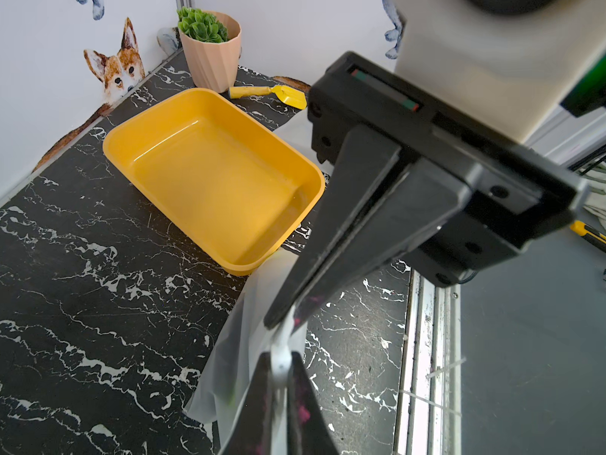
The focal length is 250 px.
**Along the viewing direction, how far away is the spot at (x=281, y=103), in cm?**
63.7 centimeters

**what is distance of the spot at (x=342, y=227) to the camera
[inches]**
3.6 inches

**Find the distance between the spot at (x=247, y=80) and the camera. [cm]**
65.8 centimeters

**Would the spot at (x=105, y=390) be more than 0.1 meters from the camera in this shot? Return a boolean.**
true

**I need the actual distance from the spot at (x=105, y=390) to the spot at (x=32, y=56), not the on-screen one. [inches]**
19.6 inches

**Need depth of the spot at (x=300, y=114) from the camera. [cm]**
62.2 centimeters

